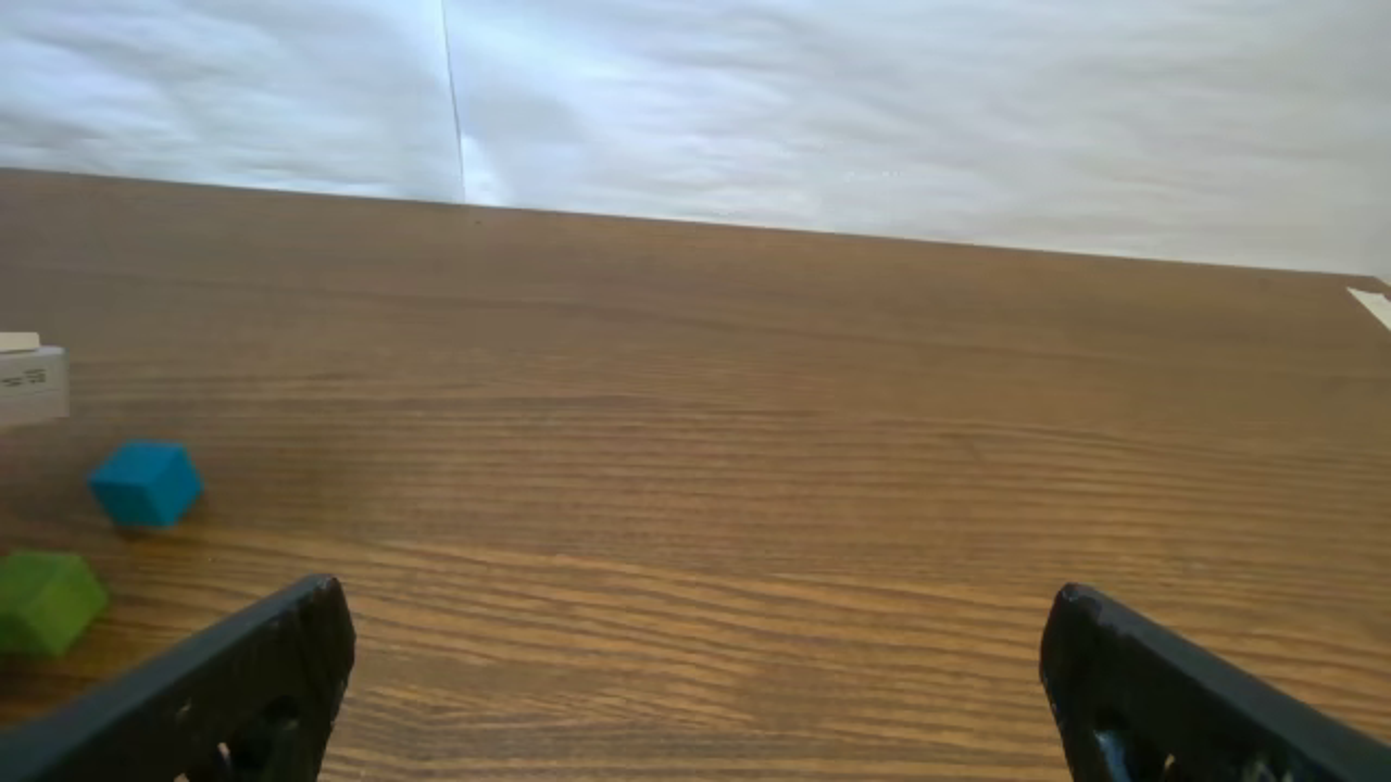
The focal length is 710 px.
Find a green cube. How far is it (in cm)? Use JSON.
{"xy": [42, 602], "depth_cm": 25.6}
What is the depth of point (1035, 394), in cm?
43.3
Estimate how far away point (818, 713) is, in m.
0.259
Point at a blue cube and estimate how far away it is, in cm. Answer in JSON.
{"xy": [146, 481], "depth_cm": 30.6}
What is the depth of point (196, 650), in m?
0.075
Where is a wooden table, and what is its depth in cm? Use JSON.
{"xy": [826, 433], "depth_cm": 39.2}
